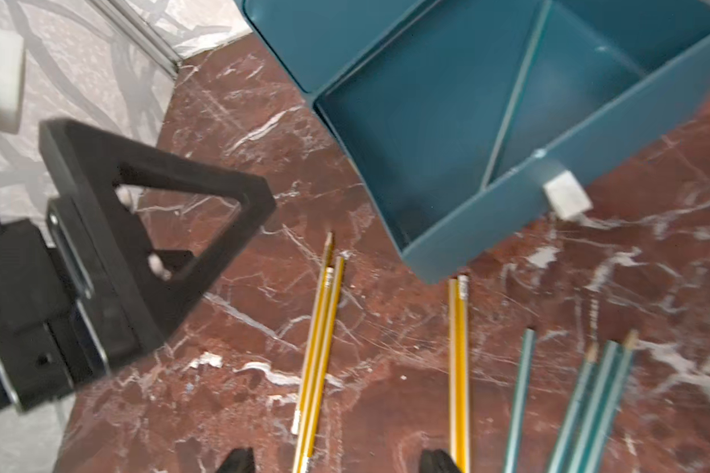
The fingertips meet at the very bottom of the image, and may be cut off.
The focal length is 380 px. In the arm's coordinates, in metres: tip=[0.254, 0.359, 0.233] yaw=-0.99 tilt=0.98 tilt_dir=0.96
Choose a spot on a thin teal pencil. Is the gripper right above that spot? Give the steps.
Thin teal pencil: at (514, 435)
Going straight down, the gripper lands at: (488, 442)
Offset right in the image ≈ 0.018 m
Offset up in the image ≈ 0.006 m
Image right, in the arm's axes = (cos(yaw), sin(yaw)) = (cos(-0.99), sin(-0.99)) = (0.549, -0.836)
Image up, in the arm's axes = (-sin(yaw), cos(yaw)) = (0.836, 0.549)
Move = offset right × image right + offset up × image up = 0.018 × (0.549, -0.836) + 0.006 × (0.836, 0.549) = (0.015, -0.012) m
New position = tip + move = (0.254, 0.359) + (0.015, -0.012) = (0.269, 0.347) m
Length of the move = √(0.015² + (-0.012)²) = 0.019 m
Lined up (within 0.02 m)? 0.019 < 0.02, so yes
